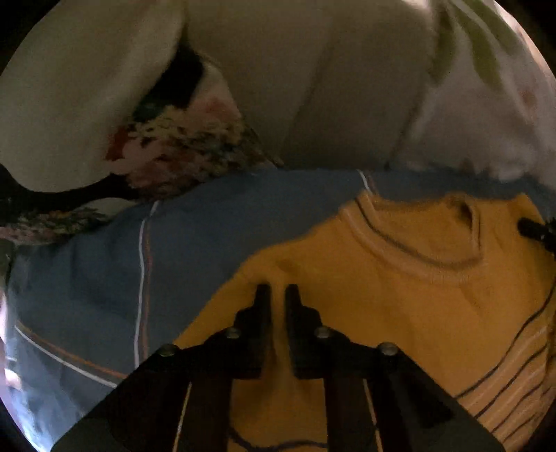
**Question:** What's the range from the camera to the point at column 162, row 275, in m? Roughly is fine. Reply in plain English.
**Answer:** The image puts the point at column 162, row 275 at a depth of 0.14 m.

**Question:** What's the range from the camera to the point at column 161, row 140, in m? Roughly is fine. Reply in plain English.
**Answer:** The image puts the point at column 161, row 140 at a depth of 0.11 m.

**Question:** What's the range from the camera to the yellow shirt @ column 400, row 278, in m? Roughly is fine. Reply in plain English.
**Answer:** The image puts the yellow shirt @ column 400, row 278 at a depth of 0.13 m.

**Question:** What's the range from the camera to the point at column 182, row 196, in m? Roughly is fine. Reply in plain English.
**Answer:** The image puts the point at column 182, row 196 at a depth of 0.16 m.

